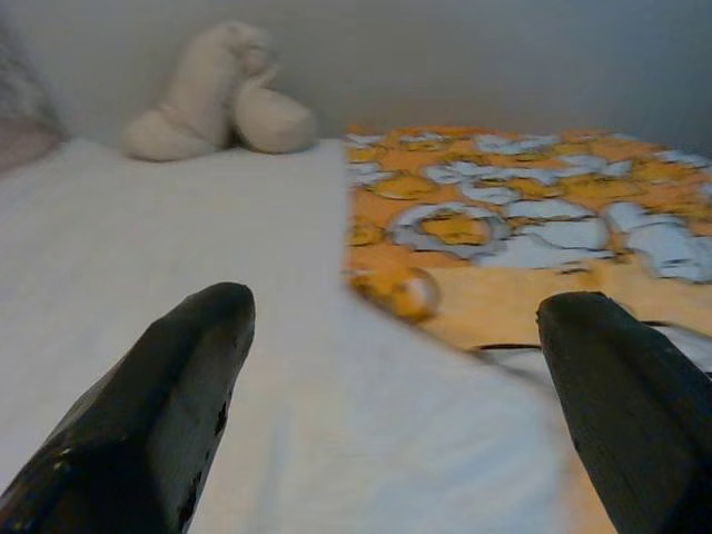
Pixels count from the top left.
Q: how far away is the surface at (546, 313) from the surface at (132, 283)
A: 567 mm
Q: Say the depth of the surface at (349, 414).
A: 366 mm
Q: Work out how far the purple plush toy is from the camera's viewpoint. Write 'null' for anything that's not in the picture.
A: null
